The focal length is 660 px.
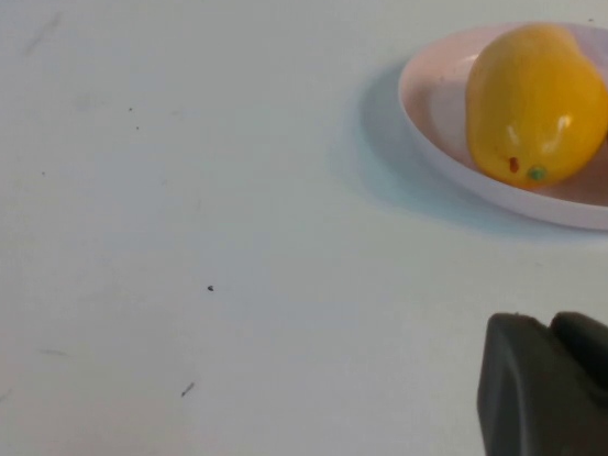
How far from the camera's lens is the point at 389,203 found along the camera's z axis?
0.328 meters

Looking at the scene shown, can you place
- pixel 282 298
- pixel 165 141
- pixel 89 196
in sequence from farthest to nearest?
pixel 165 141
pixel 89 196
pixel 282 298

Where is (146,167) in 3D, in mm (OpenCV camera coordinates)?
(-83, -32, 348)

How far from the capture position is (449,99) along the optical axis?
397 millimetres

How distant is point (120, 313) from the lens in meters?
0.274

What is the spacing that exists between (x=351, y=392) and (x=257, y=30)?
11.87 inches

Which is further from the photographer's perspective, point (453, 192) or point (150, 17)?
point (150, 17)

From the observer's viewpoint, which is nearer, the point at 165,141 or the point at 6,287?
the point at 6,287

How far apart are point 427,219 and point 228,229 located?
9.5cm

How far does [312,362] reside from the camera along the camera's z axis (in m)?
0.258

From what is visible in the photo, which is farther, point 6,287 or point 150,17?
point 150,17

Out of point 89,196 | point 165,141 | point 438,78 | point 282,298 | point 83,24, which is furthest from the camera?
point 83,24

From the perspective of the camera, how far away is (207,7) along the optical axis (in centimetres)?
49.5

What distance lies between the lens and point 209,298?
0.921 feet

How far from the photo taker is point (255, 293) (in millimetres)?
283

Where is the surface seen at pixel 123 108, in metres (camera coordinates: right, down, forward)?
(-0.107, -0.071, 0.391)

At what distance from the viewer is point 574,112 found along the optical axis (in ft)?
0.970

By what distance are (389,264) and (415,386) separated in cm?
6.4

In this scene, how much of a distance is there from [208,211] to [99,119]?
0.108 meters

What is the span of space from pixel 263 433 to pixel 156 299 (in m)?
0.079

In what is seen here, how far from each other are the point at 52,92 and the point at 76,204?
113mm

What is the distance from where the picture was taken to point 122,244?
0.305 metres

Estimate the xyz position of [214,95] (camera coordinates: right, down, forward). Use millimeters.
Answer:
(-54, -81, 403)
